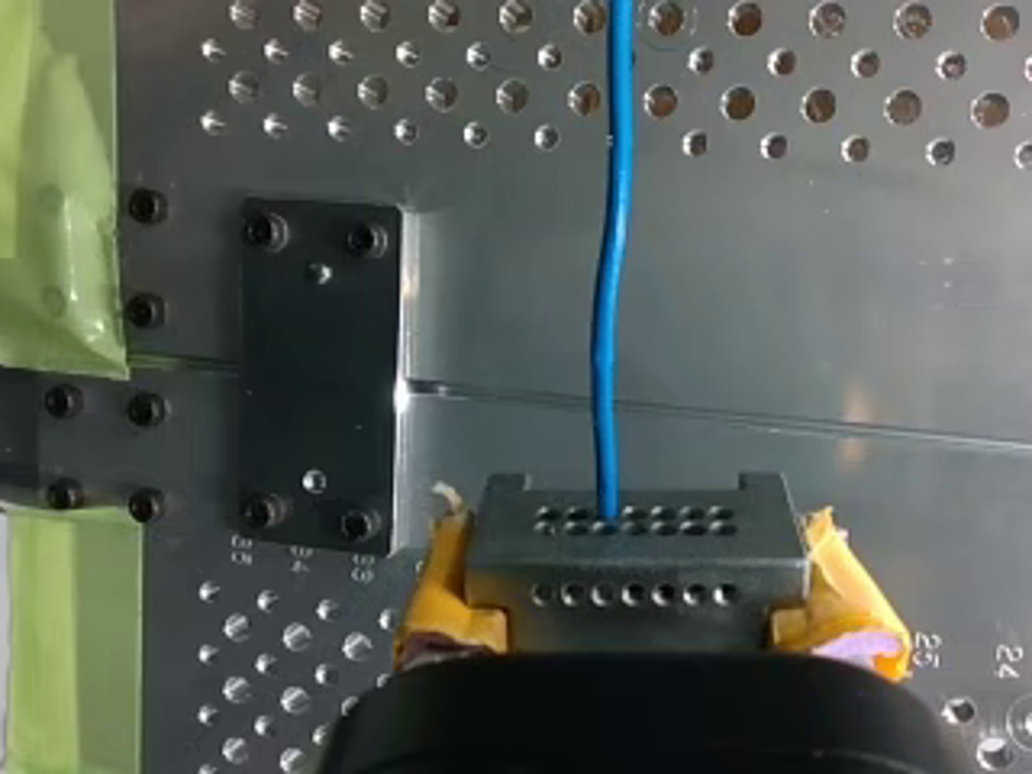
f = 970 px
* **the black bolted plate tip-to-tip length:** 98 millimetres
